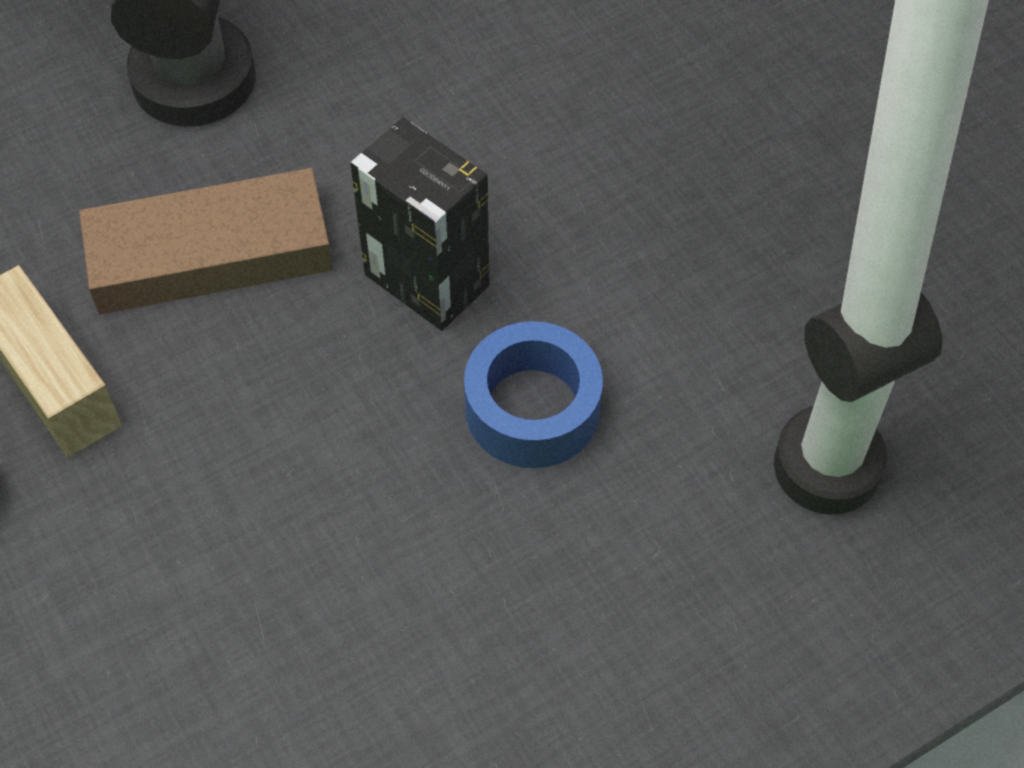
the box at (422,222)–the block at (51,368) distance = 0.32 m
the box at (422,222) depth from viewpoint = 1.29 m
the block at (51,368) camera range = 1.31 m
